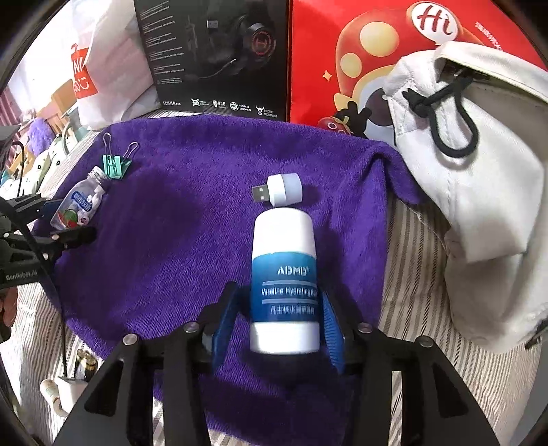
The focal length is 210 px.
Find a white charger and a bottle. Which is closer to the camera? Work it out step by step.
White charger: pixel (282, 189), depth ≈ 13.8 cm
Bottle: pixel (284, 288), depth ≈ 9.1 cm
Comparison: 9.1 < 13.8
Answer: bottle
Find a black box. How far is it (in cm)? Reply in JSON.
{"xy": [218, 56], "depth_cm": 15.4}
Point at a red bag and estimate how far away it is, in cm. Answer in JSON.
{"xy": [347, 98], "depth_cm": 13.4}
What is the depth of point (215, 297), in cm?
12.3
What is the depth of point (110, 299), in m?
0.119
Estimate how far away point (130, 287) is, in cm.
12.5
